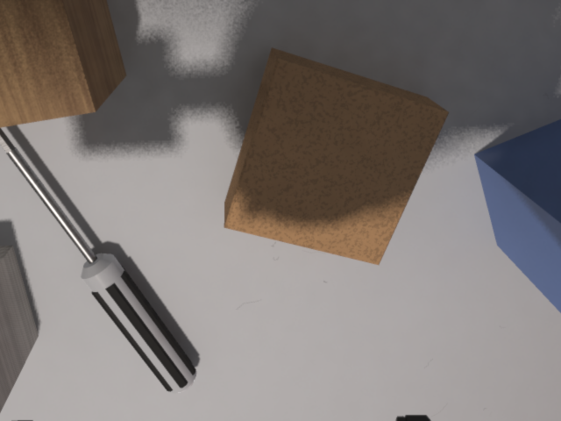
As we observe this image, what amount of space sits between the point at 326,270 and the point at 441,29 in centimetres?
10.7

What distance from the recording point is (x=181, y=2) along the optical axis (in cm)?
17.8

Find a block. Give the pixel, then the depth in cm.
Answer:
[3,62], 13.5 cm

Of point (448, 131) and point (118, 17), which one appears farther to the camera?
point (448, 131)

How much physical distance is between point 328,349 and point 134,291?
0.095 m

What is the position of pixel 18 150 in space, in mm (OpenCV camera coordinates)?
(-98, -22, 194)

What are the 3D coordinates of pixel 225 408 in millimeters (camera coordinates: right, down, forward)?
(-27, 98, 259)

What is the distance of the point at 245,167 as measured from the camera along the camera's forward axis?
0.181 meters

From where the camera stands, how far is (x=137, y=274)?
22.2 centimetres

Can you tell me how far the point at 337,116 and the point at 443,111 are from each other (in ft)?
0.120

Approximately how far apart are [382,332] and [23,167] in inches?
6.67

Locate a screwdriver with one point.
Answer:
(117, 293)

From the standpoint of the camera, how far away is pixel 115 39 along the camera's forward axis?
17.8cm

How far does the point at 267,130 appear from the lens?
6.92 inches

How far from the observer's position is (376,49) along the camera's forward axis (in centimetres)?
19.1

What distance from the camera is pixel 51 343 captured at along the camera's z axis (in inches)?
9.18

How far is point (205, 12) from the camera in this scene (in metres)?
0.180

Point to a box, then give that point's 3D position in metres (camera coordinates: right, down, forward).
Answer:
(330, 158), at (0.017, -0.018, 0.182)
